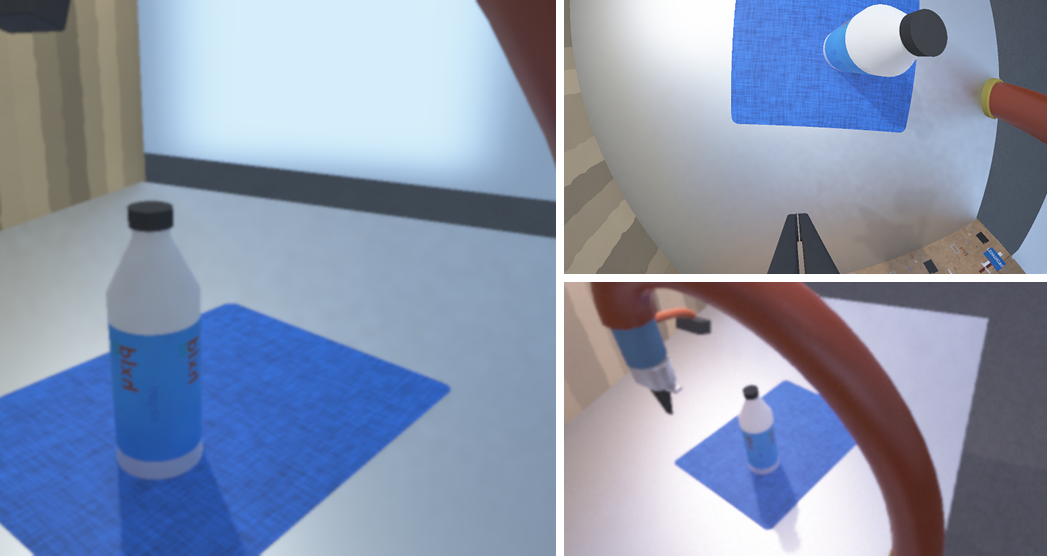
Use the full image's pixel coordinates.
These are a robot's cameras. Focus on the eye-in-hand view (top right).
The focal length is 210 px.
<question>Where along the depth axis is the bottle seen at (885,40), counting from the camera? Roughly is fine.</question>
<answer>126 mm.</answer>
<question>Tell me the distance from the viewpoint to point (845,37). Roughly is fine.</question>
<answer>169 mm.</answer>
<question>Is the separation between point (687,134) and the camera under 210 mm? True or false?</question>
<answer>False.</answer>
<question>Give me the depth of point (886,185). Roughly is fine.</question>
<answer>365 mm.</answer>
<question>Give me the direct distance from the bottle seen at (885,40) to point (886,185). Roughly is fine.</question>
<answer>301 mm.</answer>
